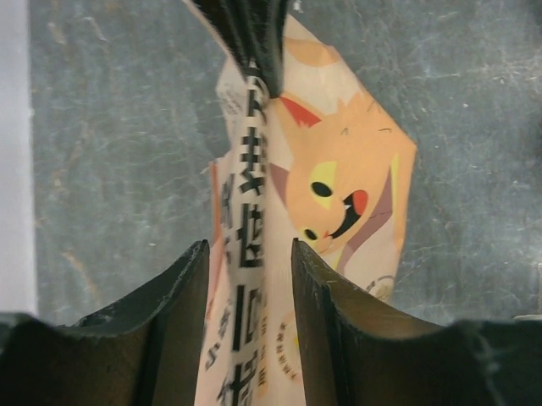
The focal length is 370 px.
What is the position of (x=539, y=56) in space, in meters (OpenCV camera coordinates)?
(0.178, -0.098, 0.249)

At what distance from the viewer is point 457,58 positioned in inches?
10.52

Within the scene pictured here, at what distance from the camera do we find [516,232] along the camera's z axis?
0.264m

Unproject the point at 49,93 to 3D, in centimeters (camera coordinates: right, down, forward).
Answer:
(-27.1, -13.4, 43.3)

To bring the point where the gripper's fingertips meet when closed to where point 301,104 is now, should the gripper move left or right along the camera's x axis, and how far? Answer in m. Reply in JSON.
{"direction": "right", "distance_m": 0.023}

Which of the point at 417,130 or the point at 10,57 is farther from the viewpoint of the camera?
the point at 10,57

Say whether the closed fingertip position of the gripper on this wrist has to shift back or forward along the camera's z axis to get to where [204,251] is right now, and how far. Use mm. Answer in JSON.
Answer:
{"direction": "back", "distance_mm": 19}

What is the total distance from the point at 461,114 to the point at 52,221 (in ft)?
1.530

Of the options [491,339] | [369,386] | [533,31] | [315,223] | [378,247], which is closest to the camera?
[491,339]

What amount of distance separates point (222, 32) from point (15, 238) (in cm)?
47.0

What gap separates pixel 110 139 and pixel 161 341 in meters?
0.384

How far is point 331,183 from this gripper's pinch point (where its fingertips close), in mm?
61

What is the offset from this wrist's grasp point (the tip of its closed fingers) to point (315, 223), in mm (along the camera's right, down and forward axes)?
(30, -9, 32)

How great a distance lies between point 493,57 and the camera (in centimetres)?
25.9

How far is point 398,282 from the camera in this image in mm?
299

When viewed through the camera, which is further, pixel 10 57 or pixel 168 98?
pixel 10 57

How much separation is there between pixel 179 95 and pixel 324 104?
0.723ft

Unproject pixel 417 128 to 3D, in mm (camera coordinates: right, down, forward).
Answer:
(111, -56, 282)

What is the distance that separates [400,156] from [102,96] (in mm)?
337

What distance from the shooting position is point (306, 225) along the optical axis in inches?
6.94

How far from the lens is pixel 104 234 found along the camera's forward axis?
420 millimetres

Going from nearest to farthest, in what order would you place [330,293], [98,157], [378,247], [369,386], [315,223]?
[369,386] < [330,293] < [315,223] < [378,247] < [98,157]

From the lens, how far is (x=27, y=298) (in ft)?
1.589

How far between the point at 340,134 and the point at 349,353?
0.143 meters

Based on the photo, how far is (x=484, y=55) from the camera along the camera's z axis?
26.1cm

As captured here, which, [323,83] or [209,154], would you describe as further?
[209,154]

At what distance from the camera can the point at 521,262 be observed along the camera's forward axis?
26.5 cm
